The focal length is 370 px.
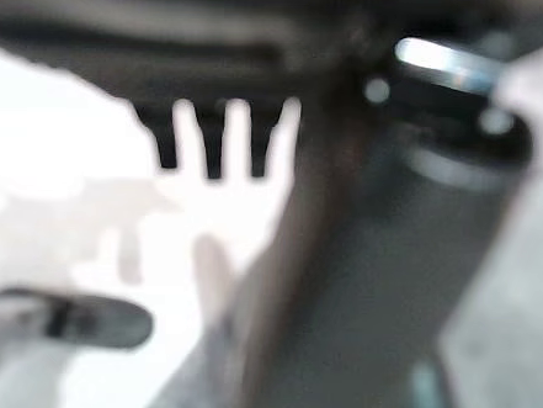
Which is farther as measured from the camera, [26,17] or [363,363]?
[363,363]

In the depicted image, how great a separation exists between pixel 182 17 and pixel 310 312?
48mm

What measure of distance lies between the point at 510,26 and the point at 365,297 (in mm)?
42

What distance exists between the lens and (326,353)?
0.219 ft

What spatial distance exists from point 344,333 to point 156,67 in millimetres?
53

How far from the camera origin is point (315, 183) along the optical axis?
61 mm

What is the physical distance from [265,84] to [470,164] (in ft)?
0.114

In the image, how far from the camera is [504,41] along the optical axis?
0.176 feet

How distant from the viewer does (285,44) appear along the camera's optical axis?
53 millimetres

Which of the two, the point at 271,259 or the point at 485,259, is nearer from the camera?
the point at 485,259

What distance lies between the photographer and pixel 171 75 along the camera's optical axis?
2.41 inches

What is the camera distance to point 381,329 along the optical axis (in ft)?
0.200

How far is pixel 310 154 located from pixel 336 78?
0.043 feet

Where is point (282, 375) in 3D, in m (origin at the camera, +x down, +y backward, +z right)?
(0.035, -0.075, 0.002)

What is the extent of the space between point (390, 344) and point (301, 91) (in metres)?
0.046

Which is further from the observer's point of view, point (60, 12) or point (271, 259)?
point (271, 259)

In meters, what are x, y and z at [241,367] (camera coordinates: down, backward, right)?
(0.039, -0.087, -0.007)

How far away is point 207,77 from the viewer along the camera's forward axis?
0.203 feet

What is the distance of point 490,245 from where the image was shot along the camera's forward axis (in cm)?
5.2

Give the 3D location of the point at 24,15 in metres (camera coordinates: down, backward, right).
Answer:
(-0.024, -0.046, -0.032)

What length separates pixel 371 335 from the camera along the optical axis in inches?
2.44
